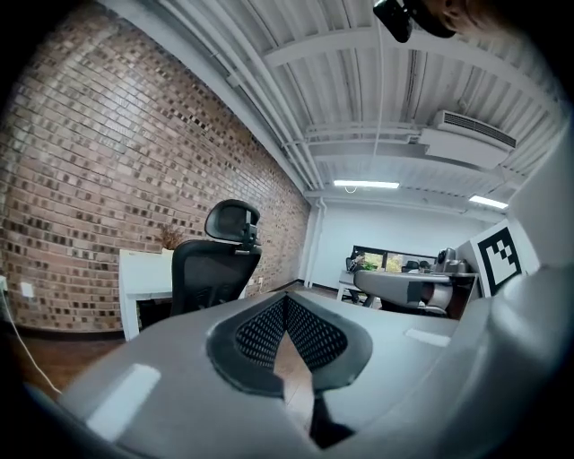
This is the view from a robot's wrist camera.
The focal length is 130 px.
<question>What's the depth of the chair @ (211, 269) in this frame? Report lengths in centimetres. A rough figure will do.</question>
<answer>about 50 cm</answer>
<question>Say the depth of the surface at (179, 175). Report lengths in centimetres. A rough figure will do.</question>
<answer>about 89 cm</answer>
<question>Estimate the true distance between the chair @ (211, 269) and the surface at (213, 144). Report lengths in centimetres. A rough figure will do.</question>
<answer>about 123 cm</answer>
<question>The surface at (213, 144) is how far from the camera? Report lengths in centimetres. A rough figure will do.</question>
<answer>about 111 cm</answer>
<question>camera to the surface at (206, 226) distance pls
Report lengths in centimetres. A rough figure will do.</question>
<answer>about 46 cm</answer>
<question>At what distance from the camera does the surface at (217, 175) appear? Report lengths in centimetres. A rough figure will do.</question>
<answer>about 123 cm</answer>
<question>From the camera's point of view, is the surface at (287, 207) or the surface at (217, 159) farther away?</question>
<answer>the surface at (287, 207)</answer>
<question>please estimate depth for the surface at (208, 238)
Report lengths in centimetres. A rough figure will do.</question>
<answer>about 123 cm</answer>
